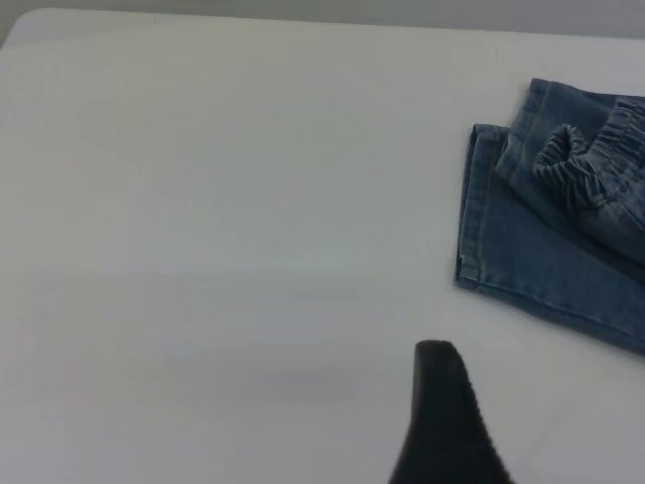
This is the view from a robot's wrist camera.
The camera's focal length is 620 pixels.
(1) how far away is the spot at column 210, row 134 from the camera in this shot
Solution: 597 millimetres.
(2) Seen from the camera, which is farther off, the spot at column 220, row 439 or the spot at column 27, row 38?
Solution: The spot at column 27, row 38.
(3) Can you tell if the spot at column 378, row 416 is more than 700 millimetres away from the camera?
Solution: No.
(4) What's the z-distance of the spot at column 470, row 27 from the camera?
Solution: 785 millimetres.
